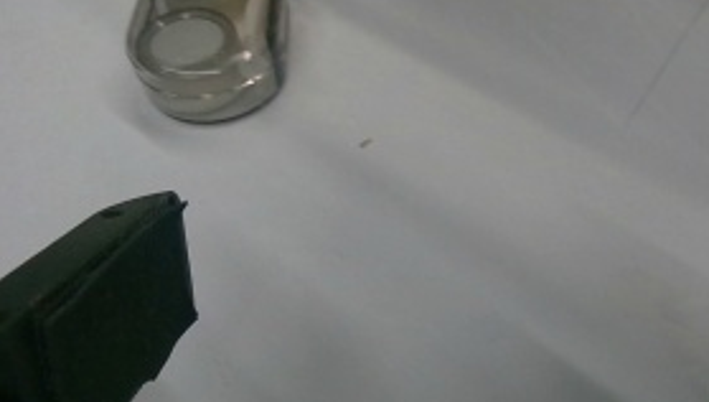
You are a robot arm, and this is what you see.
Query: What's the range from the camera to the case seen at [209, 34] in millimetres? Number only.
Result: 154
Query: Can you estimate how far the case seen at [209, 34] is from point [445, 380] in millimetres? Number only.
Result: 108
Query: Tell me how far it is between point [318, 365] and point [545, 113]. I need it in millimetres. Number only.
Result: 94
